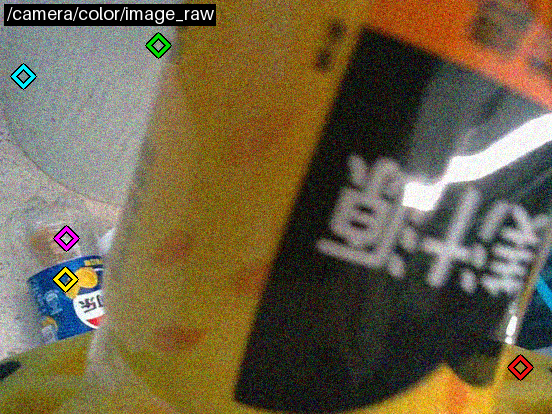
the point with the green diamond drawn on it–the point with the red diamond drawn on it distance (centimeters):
23
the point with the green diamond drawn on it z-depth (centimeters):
21
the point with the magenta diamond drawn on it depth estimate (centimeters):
29
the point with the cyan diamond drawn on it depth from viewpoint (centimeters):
28
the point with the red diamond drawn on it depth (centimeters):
6
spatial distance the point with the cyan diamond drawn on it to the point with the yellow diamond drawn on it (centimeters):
18
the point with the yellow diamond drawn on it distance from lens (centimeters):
26
